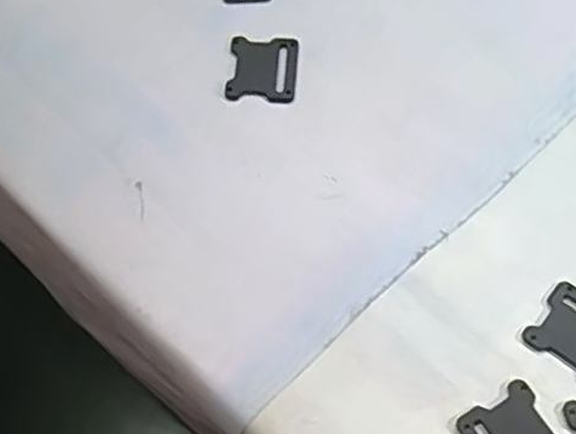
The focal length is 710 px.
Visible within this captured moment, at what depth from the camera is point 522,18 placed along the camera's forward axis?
1.599 feet

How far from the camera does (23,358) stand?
1.08 meters

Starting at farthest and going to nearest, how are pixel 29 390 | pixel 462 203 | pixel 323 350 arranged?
pixel 29 390 → pixel 462 203 → pixel 323 350

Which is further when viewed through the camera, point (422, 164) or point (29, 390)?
point (29, 390)

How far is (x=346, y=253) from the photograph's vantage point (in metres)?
0.40

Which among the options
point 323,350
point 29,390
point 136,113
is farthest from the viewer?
point 29,390

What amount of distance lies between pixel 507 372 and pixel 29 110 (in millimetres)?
327

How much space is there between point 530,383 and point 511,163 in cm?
13.8

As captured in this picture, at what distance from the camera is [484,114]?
444 mm

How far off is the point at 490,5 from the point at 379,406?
29.5 centimetres

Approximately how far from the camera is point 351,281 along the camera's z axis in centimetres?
38.9

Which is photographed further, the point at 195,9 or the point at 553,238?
the point at 195,9

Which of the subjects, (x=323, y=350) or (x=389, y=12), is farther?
(x=389, y=12)

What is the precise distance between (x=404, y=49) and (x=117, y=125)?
19.2cm

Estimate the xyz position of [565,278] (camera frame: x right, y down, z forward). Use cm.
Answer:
(15.5, 3.4, 38.7)

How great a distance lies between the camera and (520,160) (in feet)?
1.41

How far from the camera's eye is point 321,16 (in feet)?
1.61

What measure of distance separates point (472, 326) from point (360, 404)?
0.07 meters

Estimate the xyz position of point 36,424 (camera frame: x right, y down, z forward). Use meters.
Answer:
(-0.378, 0.314, 1.091)

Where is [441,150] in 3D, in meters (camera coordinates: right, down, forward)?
(0.094, -0.040, 0.432)

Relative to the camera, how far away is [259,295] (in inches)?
15.50

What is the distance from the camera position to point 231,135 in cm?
44.5

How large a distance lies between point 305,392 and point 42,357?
0.82m
